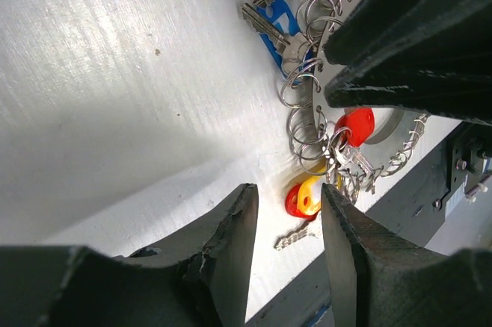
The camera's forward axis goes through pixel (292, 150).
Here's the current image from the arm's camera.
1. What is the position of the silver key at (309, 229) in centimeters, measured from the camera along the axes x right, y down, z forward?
(1.3, 5.5, 22.8)
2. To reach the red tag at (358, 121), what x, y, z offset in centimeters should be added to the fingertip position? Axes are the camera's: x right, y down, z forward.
(4.6, -3.9, 6.8)
